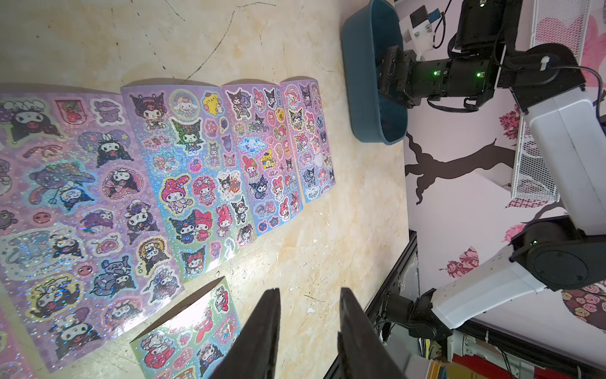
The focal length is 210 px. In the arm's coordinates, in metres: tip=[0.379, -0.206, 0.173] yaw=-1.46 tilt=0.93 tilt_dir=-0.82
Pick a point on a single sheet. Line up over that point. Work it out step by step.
Single sheet: at (186, 334)
Going straight down, the gripper lands at: (184, 242)
Offset right in the image ≈ 0.004 m
Offset up in the image ≈ -0.083 m
Image right, in the arm's axes = (cos(yaw), sin(yaw)) = (cos(-1.46), sin(-1.46)) = (0.111, -0.994)
Image up, in the arm's axes = (-sin(yaw), cos(yaw)) = (0.994, 0.111)
Move = offset right * image right + offset up * image up = 0.004 * (0.111, -0.994) + (-0.083) * (0.994, 0.111) = (-0.082, -0.013) m
Target = tip + move = (0.379, -0.206) + (-0.082, -0.013) = (0.297, -0.219) m
Length of the move = sqrt((-0.082)^2 + (-0.013)^2) = 0.083 m
Lined up before the move (within 0.02 m)? 0.083 >= 0.02, so no
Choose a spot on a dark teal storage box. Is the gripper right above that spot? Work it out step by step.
Dark teal storage box: at (364, 82)
Going straight down, the gripper lands at: (184, 242)
Offset right in the image ≈ 0.271 m
Offset up in the image ≈ 0.221 m
Image right, in the arm's axes = (cos(yaw), sin(yaw)) = (cos(-1.46), sin(-1.46)) = (0.111, -0.994)
Image up, in the arm's axes = (-sin(yaw), cos(yaw)) = (0.994, 0.111)
Move = offset right * image right + offset up * image up = 0.271 * (0.111, -0.994) + 0.221 * (0.994, 0.111) = (0.250, -0.245) m
Target = tip + move = (0.379, -0.206) + (0.250, -0.245) = (0.629, -0.451) m
Length of the move = sqrt(0.250^2 + (-0.245)^2) = 0.350 m
Lined up (within 0.02 m)? 0.350 >= 0.02, so no
